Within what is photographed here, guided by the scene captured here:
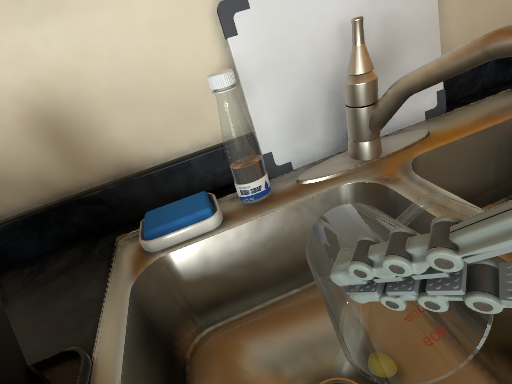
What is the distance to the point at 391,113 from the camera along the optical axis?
1.340ft

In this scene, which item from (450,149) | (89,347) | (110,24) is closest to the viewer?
(89,347)

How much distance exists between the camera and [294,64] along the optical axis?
457 millimetres

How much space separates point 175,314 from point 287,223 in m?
0.214

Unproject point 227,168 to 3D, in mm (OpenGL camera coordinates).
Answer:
(-50, 41, -510)

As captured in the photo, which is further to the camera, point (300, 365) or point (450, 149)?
point (450, 149)

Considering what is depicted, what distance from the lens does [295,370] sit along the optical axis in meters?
0.396

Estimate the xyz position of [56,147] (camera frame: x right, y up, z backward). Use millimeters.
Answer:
(-297, 66, -435)

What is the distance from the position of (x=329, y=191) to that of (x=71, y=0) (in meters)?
0.423

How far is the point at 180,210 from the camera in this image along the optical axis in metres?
0.423

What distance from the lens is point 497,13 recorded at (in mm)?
553

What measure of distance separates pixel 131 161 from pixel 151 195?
6.4 centimetres

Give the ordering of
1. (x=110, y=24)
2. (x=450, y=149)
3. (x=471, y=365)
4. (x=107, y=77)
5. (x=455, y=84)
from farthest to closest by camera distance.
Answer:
(x=455, y=84) > (x=450, y=149) > (x=107, y=77) > (x=110, y=24) > (x=471, y=365)

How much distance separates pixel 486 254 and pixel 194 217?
1.112 feet

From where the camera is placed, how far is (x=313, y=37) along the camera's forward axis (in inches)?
17.80

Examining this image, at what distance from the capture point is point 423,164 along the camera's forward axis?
0.465 metres

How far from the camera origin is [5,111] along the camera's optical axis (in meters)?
0.398

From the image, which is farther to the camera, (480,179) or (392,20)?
(480,179)

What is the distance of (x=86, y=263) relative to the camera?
431 mm

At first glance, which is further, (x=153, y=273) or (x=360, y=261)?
(x=153, y=273)

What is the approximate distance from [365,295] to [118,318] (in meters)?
0.271

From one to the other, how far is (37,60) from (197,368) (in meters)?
0.480

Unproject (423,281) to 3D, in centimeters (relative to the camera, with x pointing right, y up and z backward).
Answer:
(9.6, -5.1, -16.7)
